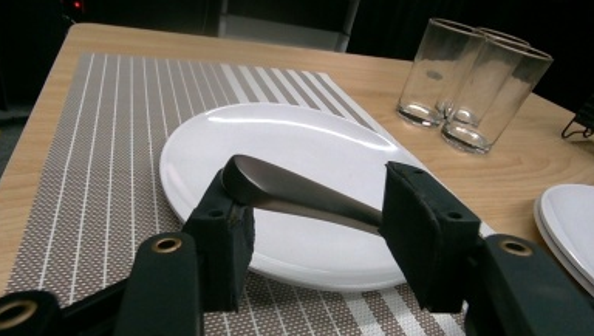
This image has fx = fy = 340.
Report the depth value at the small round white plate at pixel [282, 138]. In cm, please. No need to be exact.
It's about 29 centimetres away.
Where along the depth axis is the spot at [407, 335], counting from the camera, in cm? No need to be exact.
17 centimetres from the camera.
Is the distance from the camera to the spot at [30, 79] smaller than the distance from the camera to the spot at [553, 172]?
Nope
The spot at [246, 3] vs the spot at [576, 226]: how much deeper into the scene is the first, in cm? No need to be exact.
The gap is 156 centimetres.
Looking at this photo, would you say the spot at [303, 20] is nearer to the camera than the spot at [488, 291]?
Nope
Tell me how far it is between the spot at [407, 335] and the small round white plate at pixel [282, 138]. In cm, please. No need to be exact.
roughly 18 centimetres
